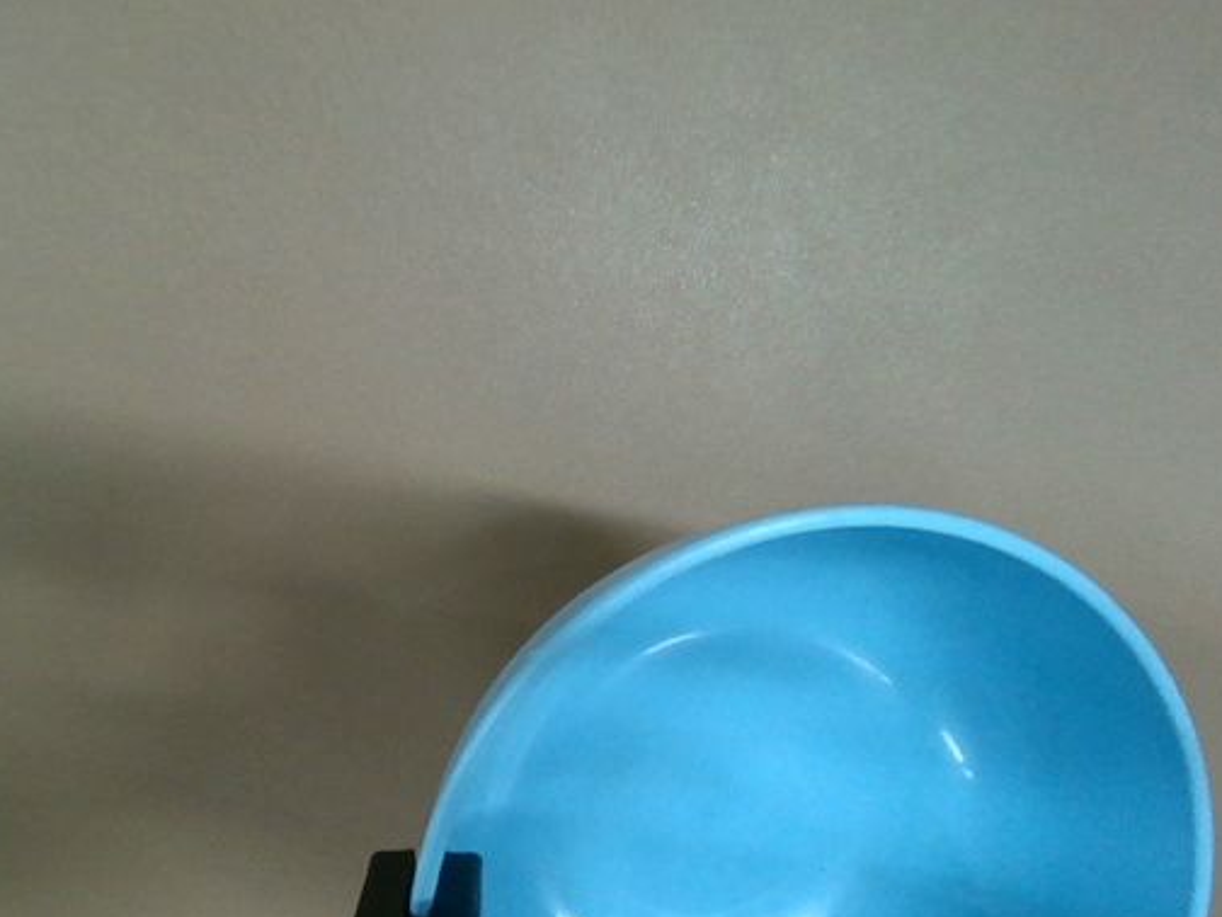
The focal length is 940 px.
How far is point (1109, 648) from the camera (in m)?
0.14
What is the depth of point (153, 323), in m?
0.24
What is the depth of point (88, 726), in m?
0.26
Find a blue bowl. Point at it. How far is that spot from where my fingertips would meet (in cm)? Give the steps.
Where the fingertips would meet: pixel (426, 907), depth: about 16.4 cm
Blue bowl: pixel (852, 772), depth: about 17.4 cm
Forward = object depth - fingertip depth = 17.4 - 16.4 = 1.0 cm
Right of the fingertips: about 7.9 cm
Down from the fingertips: about -2.1 cm
Total distance = sqrt(forward^2 + right^2 + down^2) = sqrt(1.0^2 + 7.9^2 + (-2.1)^2) = 8.2 cm
